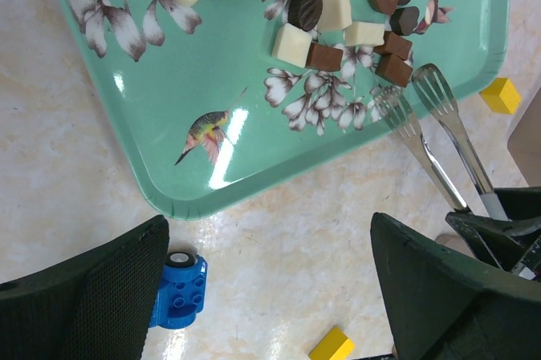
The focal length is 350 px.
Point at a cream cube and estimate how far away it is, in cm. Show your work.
Pixel: (293, 38)
Endpoints: (287, 61), (298, 28)
Apparent span = √((298 − 287)² + (61 − 28)²) = 35 px
True span ≈ 2.7 cm
Depth = focal length × true span ÷ apparent span = 350 × 2.7 ÷ 35 = 27.0 cm
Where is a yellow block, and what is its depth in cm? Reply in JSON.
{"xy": [501, 96], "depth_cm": 42.8}
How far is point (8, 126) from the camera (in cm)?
21.6
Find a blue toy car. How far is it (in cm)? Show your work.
Pixel: (180, 301)
Endpoints: (173, 329), (190, 254)
Apparent span = √((190 − 173)² + (329 − 254)²) = 77 px
True span ≈ 6.1 cm
Depth = focal length × true span ÷ apparent span = 350 × 6.1 ÷ 77 = 27.7 cm
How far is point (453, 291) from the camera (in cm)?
8.1
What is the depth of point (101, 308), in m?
0.089
